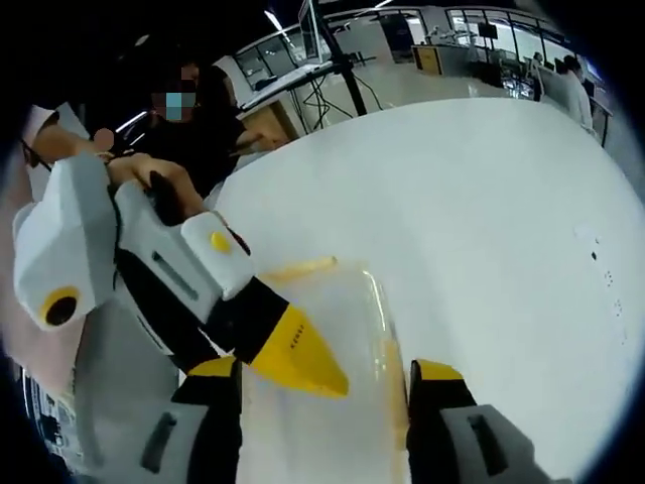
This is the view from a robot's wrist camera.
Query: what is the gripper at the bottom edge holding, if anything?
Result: it doesn't seem to be holding anything
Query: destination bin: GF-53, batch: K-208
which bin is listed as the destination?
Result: GF-53
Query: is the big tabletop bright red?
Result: no, it's white
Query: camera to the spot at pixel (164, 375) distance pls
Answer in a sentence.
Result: It's about 21.8 centimeters away.
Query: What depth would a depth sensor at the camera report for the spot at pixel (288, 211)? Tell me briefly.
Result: 30.7 centimeters or so.
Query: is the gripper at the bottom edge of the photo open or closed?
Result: it's open, with a wide gap between its two jaws.
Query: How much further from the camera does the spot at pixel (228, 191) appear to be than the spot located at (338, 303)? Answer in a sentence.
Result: The gap is 25.1 centimeters.
